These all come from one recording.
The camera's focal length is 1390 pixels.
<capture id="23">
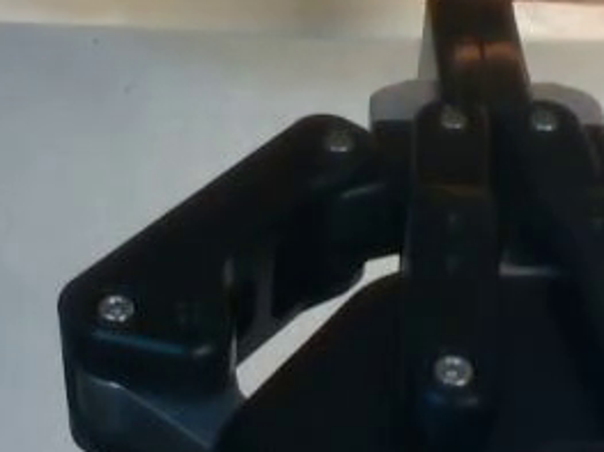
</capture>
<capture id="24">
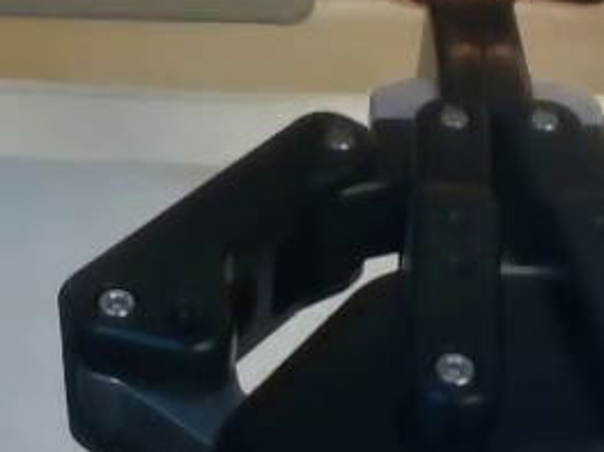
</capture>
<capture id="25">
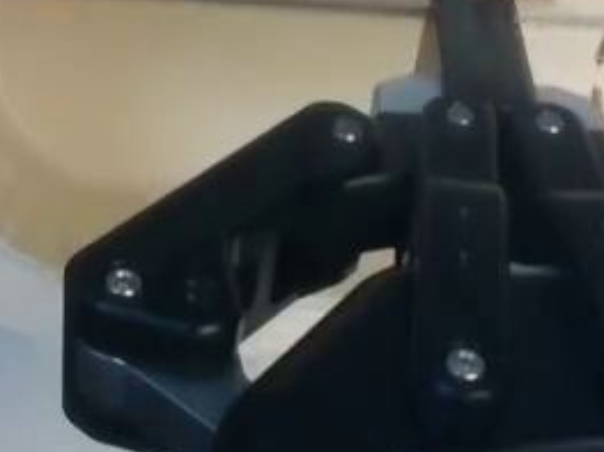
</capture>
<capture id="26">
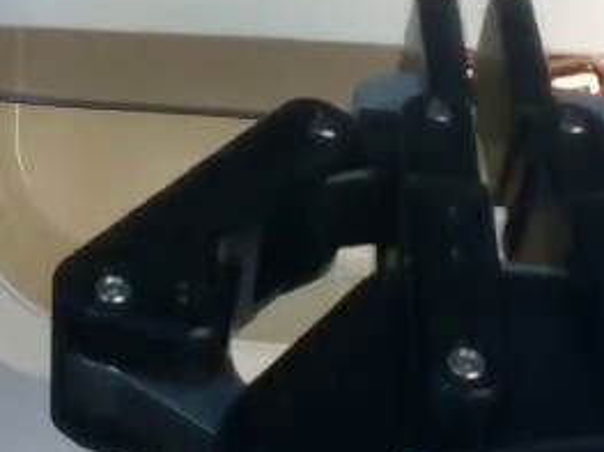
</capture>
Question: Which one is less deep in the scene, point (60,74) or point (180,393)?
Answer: point (180,393)

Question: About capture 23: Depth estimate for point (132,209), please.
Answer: approx. 46.9 centimeters

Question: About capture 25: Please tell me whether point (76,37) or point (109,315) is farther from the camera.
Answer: point (76,37)

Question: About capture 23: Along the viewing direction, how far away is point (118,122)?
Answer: approx. 46.0 centimeters

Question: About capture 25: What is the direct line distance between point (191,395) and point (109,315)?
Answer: approx. 1.3 centimeters

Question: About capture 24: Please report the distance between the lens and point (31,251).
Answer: approx. 50.9 centimeters

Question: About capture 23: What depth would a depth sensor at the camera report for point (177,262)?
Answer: approx. 16.1 centimeters

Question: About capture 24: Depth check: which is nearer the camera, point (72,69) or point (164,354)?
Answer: point (164,354)

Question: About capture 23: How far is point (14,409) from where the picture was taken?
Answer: approx. 49.0 centimeters

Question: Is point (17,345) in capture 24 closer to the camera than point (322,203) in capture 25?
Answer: nope

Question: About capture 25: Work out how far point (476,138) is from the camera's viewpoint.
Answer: approx. 17.8 centimeters

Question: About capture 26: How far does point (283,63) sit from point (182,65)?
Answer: approx. 2.4 centimeters

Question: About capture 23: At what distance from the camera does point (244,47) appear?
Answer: approx. 45.4 centimeters

